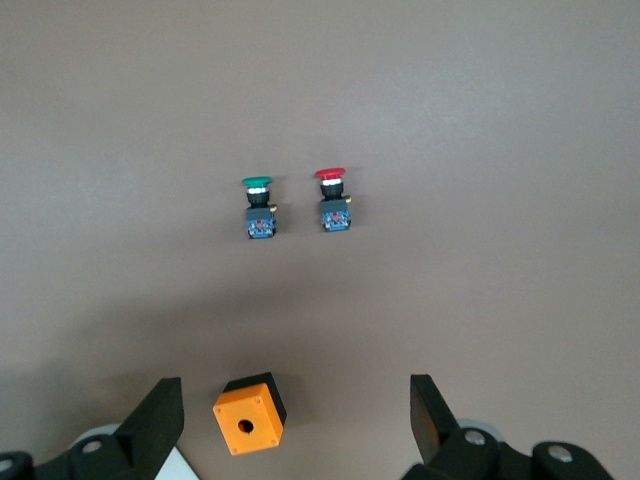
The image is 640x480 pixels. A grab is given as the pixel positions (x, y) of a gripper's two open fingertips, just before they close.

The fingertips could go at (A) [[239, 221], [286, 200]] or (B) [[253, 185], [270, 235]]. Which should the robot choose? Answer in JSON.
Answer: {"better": "A", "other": "finger_hits_object"}

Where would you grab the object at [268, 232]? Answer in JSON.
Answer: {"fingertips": [[242, 208], [284, 206]]}

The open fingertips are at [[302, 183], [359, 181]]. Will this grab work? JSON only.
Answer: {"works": true}

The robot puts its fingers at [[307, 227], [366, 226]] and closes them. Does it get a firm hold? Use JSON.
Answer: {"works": true}

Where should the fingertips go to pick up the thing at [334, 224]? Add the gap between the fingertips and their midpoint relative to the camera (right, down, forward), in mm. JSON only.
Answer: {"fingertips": [[314, 202], [358, 197]], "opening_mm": 57, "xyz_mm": [18, -55, 506]}

